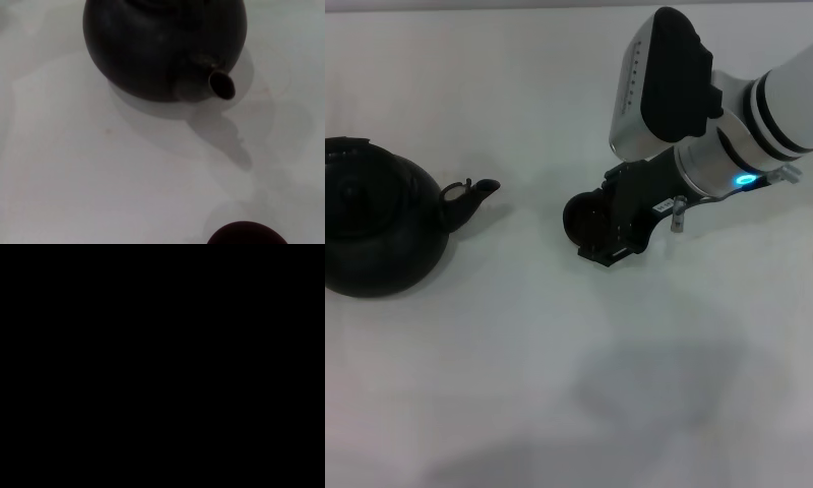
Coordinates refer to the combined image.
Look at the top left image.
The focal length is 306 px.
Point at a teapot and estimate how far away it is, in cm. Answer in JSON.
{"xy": [153, 45], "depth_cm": 21.0}
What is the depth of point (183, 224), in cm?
22.0
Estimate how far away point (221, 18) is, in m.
0.217
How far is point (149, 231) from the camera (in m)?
0.217
